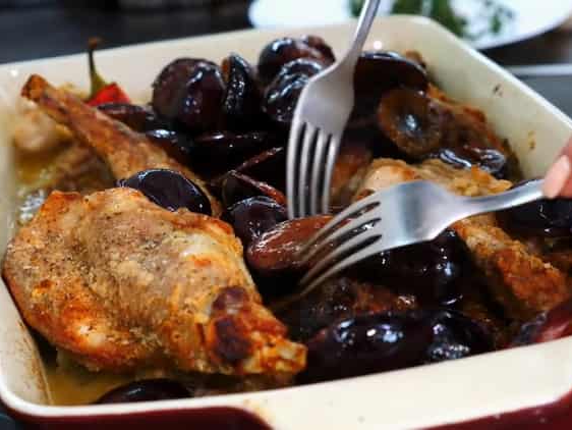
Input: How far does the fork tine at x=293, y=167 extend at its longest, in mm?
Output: Roughly 45 millimeters.
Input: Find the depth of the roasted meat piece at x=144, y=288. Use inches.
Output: It's about 18.4 inches away.
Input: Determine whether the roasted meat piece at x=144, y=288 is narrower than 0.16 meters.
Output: yep
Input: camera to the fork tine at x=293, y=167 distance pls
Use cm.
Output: Estimated at 55.5 centimeters.
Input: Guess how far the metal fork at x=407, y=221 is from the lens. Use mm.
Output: 453 millimeters, roughly.
